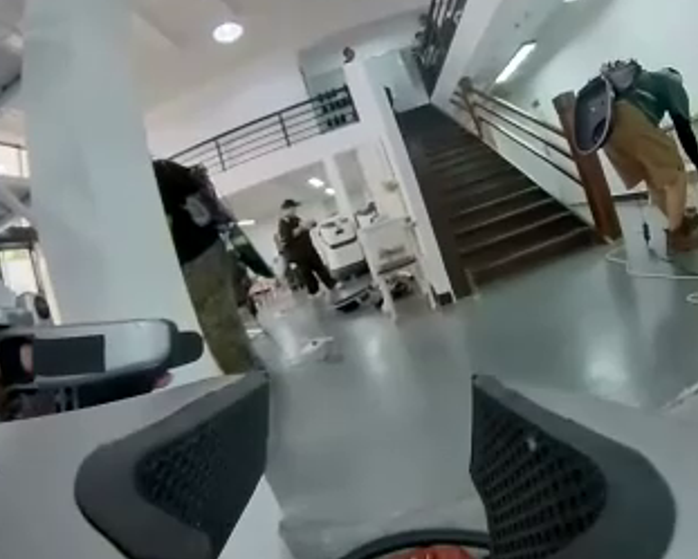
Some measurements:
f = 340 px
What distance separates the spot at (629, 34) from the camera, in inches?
86 in
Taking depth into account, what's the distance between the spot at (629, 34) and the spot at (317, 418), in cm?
421 cm
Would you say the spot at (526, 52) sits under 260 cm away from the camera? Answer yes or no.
No
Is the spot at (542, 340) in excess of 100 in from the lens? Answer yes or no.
No
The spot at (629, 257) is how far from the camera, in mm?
1840 mm
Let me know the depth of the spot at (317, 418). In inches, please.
59 in
